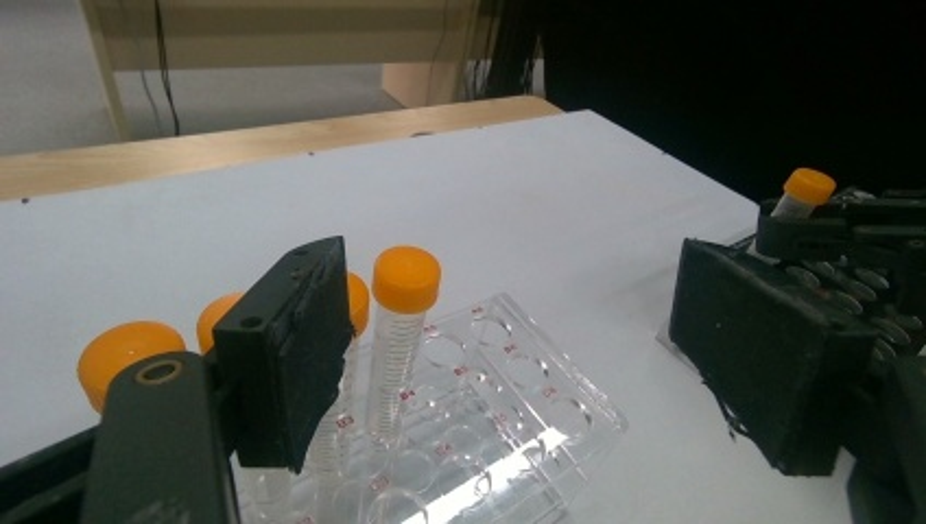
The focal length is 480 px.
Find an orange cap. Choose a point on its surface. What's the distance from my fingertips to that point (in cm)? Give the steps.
Where the fingertips would meet: at (504, 270), depth ~ 11.2 cm
Orange cap: at (407, 271), depth ~ 14.6 cm
Forward = object depth - fingertip depth = 14.6 - 11.2 = 3.4 cm
Right of the fingertips ~ -2.7 cm
Down from the fingertips ~ 0.1 cm
Total distance = sqrt(forward**2 + right**2 + down**2) = sqrt(3.4**2 + (-2.7)**2 + 0.1**2) = 4.3 cm
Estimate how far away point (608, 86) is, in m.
1.341
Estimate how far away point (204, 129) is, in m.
1.768
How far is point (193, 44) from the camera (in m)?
1.323
